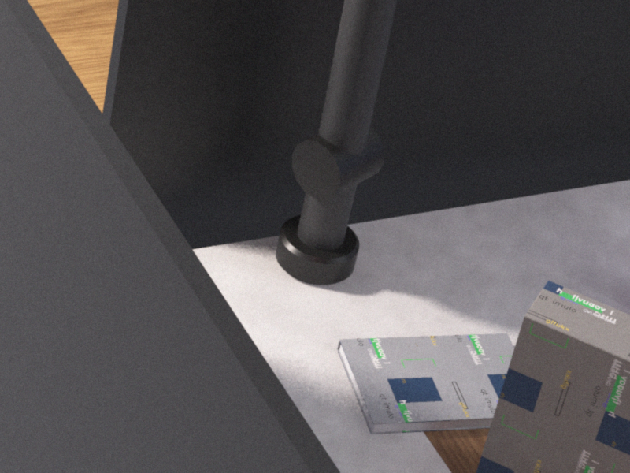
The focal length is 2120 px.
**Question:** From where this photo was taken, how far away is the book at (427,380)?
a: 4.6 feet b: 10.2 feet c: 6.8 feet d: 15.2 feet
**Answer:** c: 6.8 feet

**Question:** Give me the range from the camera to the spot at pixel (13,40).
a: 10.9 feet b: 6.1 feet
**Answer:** b: 6.1 feet

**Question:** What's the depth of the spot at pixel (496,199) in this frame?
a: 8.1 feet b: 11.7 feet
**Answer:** a: 8.1 feet

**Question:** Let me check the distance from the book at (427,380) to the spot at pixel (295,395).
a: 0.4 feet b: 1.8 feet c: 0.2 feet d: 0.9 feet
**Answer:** a: 0.4 feet

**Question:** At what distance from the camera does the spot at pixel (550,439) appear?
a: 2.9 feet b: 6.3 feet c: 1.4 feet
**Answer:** b: 6.3 feet

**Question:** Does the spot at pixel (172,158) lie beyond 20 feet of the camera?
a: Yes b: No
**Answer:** b: No

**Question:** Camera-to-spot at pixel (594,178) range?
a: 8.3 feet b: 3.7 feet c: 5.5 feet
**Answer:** a: 8.3 feet

